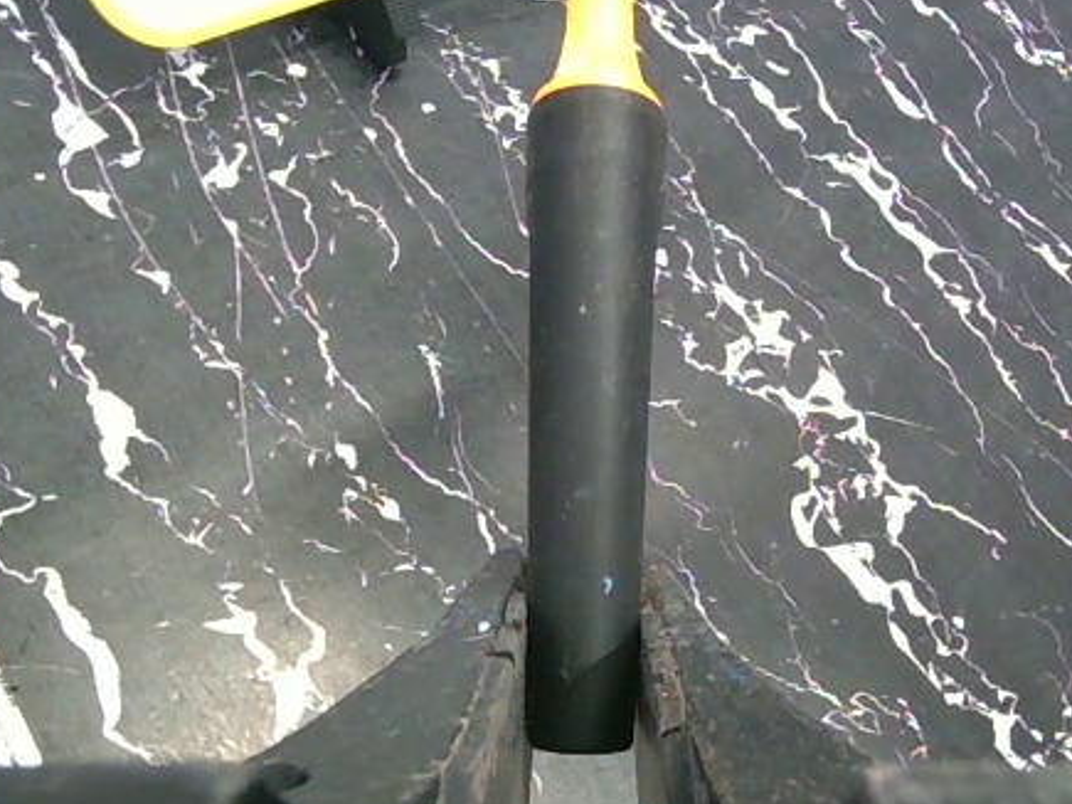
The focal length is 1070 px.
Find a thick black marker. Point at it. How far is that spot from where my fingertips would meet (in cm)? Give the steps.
Where the fingertips would meet: pixel (582, 579), depth ≈ 14.9 cm
Thick black marker: pixel (592, 341), depth ≈ 11.9 cm
Ahead = object depth - fingertip depth = 11.9 - 14.9 = -3.0 cm
Right of the fingertips ≈ 0.2 cm
Down from the fingertips ≈ -3.0 cm
Total distance = √(ahead² + right² + down²) = √((-3.0)² + 0.2² + (-3.0)²) = 4.2 cm
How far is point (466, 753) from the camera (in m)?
0.081
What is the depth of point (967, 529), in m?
0.402
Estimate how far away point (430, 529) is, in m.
0.334
